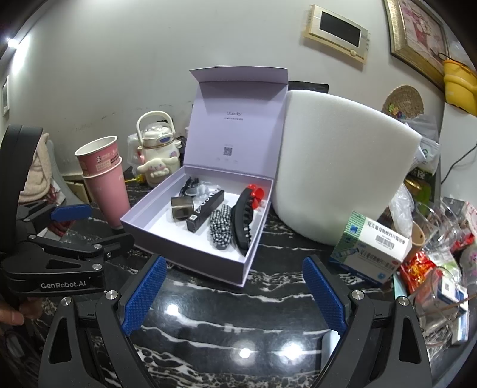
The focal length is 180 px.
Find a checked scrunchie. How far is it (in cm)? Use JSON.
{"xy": [221, 228], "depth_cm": 29.9}
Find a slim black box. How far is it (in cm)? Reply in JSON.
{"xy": [205, 210], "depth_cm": 34.4}
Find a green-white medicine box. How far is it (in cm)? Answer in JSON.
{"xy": [372, 248], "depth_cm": 21.1}
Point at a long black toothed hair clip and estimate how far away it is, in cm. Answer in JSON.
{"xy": [241, 222], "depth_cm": 30.5}
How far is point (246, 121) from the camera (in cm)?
37.5
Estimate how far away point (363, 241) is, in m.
0.219
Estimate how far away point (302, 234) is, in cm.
32.5
